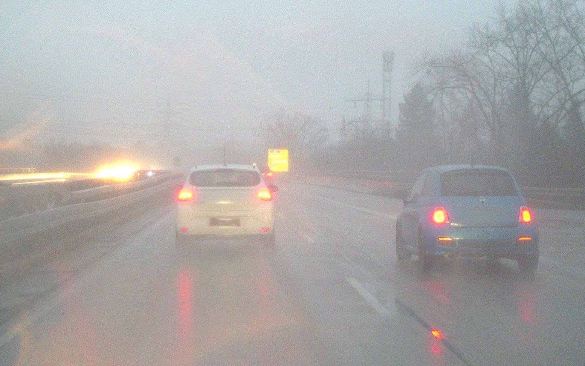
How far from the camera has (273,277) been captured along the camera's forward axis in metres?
20.9

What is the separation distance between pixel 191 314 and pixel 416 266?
5306 millimetres

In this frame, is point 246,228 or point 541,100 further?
point 246,228

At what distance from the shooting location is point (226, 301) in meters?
20.9

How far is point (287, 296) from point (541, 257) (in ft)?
17.9

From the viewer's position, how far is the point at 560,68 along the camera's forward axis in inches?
656

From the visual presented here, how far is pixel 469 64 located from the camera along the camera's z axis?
16589 millimetres

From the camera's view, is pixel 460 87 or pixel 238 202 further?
pixel 238 202

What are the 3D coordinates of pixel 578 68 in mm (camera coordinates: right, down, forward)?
(3683, -1468, 16687)

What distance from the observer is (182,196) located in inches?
826

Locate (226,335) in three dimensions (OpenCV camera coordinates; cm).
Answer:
(-106, 245, 2087)

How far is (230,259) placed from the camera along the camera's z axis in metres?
20.9

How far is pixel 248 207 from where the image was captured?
68.7ft

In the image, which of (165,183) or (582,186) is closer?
(582,186)

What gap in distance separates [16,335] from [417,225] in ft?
22.8

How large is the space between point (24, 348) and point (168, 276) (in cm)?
1040

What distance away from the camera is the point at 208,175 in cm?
2103

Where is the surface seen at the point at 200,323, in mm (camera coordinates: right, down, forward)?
(-1481, 2246, 20824)

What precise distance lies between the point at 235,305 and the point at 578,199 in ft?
21.1

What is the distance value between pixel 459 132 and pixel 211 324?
242 inches

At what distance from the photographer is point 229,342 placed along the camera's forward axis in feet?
68.6
